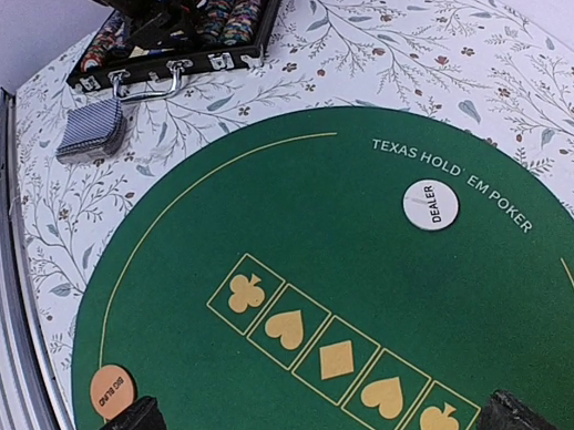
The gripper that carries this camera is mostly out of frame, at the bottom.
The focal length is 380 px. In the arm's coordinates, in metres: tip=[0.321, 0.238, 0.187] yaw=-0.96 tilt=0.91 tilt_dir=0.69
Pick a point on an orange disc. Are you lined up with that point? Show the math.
Orange disc: pixel (112, 389)
Going straight down, the gripper lands at: (349, 407)
Error right in the picture ≈ -0.200 m
Error up in the picture ≈ 0.006 m
Picture right, in the arm's axes = (cos(yaw), sin(yaw)) = (cos(-0.96), sin(-0.96)) = (0.574, -0.819)
Picture up, in the arm's axes = (-sin(yaw), cos(yaw)) = (0.819, 0.574)
Move = error right × picture right + error up × picture up = -0.200 × (0.574, -0.819) + 0.006 × (0.819, 0.574) = (-0.110, 0.167) m
Goal = tip + move = (0.321, 0.238) + (-0.110, 0.167) = (0.211, 0.405) m
Length of the move = √((-0.110)² + 0.167²) = 0.200 m
Lined up (within 0.02 m)? 0.200 ≥ 0.02, so no
